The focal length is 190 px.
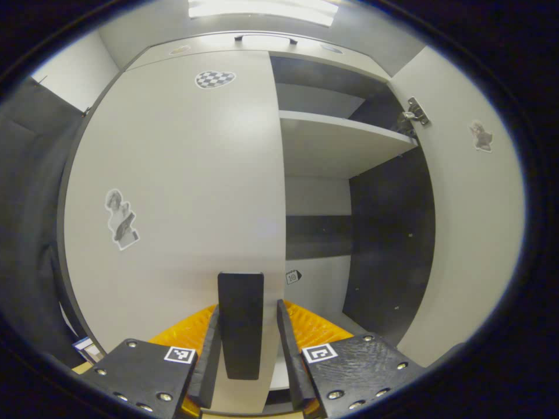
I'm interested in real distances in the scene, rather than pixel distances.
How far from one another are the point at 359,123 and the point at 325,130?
0.055 m

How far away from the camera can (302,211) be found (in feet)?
1.547

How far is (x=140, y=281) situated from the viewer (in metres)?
0.125

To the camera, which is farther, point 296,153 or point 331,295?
point 331,295

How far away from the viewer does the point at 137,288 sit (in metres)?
0.123

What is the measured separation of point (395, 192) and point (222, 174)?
0.332m

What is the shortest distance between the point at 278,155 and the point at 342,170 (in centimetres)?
30.9

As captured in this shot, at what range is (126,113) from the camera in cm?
13.8

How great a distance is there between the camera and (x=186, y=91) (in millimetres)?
156

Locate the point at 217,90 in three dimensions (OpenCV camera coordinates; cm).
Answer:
(-6.3, -15.6, 16.3)

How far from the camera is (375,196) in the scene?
15.49 inches

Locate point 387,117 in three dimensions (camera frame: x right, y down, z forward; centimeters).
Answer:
(23.1, -20.7, 28.9)

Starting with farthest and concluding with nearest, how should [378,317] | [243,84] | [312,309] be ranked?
[312,309] → [378,317] → [243,84]

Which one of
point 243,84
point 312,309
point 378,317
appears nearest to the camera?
point 243,84

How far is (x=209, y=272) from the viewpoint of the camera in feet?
0.459

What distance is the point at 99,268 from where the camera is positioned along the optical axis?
11.4 centimetres

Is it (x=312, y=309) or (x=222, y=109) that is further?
(x=312, y=309)

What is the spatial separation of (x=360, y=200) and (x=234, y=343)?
45.0cm

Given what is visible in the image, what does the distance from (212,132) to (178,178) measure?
0.060 m

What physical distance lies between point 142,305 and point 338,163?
1.389 feet

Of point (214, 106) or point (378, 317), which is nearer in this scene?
point (214, 106)

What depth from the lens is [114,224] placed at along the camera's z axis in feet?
0.411

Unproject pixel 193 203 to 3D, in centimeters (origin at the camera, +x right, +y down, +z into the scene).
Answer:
(-7.2, -0.6, 14.4)
